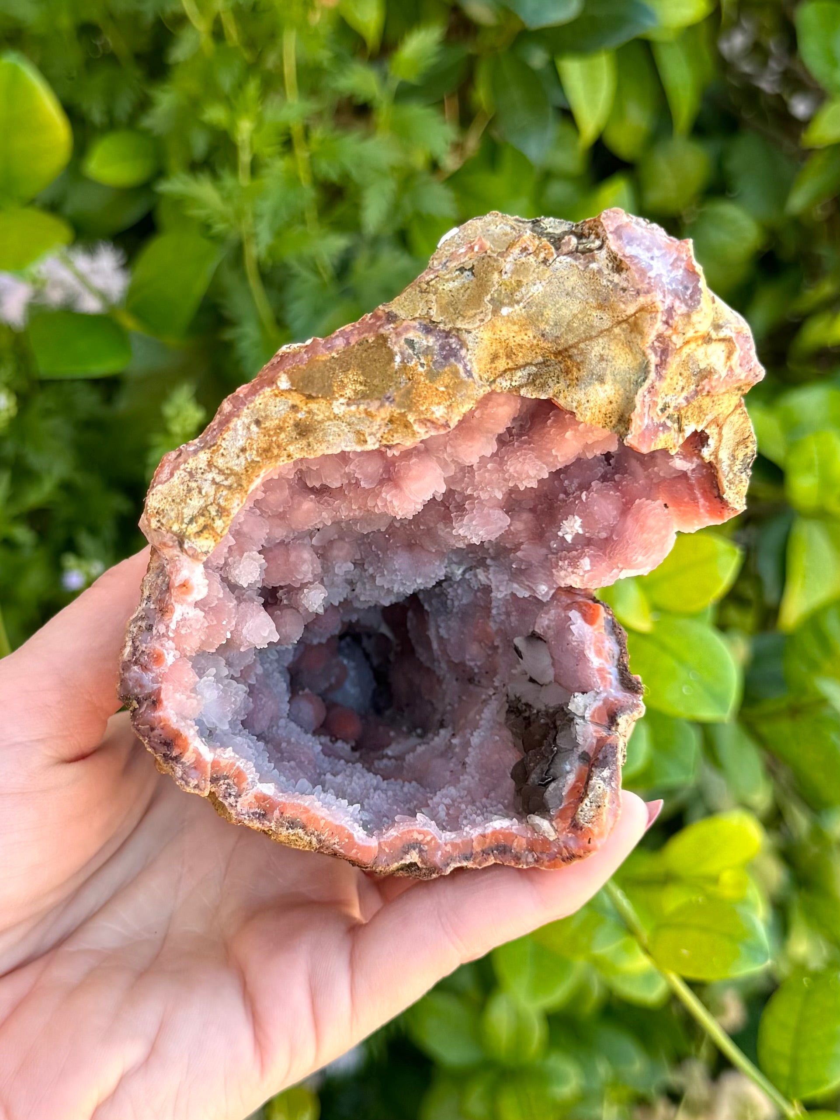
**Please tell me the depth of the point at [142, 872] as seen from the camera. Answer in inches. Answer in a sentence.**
Seen from the camera, the point at [142, 872] lies at a depth of 13.4 inches.

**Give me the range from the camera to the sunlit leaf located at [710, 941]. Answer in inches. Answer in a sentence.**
The depth of the sunlit leaf located at [710, 941] is 13.8 inches.

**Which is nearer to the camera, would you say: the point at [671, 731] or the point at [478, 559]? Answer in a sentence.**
Of the point at [671, 731] and the point at [478, 559], the shallower in depth is the point at [478, 559].

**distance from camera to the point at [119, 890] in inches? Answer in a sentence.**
From where the picture was taken, the point at [119, 890] is about 13.3 inches away.

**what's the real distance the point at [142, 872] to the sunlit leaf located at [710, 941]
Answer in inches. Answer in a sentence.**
Between the point at [142, 872] and the sunlit leaf located at [710, 941], the distance is 6.6 inches.

